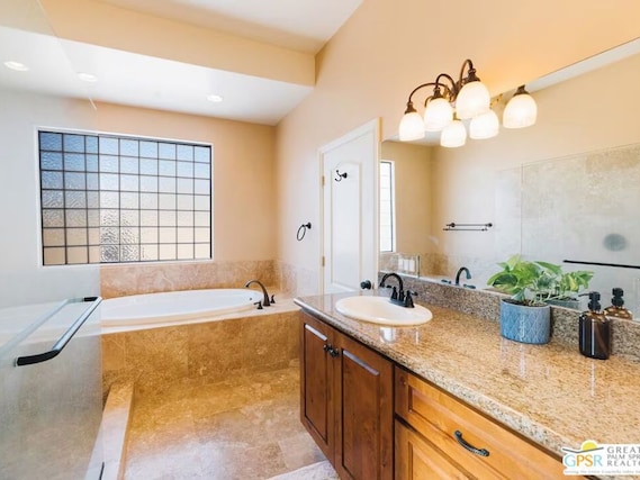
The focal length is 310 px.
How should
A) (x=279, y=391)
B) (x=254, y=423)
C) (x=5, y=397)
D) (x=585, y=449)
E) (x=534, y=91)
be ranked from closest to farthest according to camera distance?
1. (x=585, y=449)
2. (x=5, y=397)
3. (x=534, y=91)
4. (x=254, y=423)
5. (x=279, y=391)

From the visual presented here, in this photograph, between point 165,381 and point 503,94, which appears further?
point 165,381

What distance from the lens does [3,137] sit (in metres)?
1.01

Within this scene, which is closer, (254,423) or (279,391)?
(254,423)

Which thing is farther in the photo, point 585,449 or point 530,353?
point 530,353

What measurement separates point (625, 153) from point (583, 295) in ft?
1.62

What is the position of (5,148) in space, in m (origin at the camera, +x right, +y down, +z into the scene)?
(-1.08, -0.31, 1.01)

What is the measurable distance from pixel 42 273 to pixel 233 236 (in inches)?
107

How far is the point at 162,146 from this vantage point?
145 inches

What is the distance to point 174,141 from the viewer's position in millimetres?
3608

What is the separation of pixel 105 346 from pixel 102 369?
169 mm

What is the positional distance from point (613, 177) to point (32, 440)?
2212 millimetres

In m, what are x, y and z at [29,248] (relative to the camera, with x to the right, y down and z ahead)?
(-1.16, 0.04, 1.18)

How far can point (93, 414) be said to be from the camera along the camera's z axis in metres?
1.59

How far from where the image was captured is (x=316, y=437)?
5.30 feet

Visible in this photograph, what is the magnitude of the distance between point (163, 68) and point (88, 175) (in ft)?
3.85

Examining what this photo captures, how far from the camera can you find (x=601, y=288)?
3.70ft

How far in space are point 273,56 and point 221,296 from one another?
2627mm

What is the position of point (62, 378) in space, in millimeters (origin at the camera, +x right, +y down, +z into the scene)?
(-1113, 596, 1279)

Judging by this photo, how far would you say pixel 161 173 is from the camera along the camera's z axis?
147 inches

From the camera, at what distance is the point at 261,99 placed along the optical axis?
3205mm

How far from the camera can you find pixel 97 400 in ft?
5.54

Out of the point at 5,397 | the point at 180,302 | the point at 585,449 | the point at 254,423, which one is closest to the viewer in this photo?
the point at 585,449
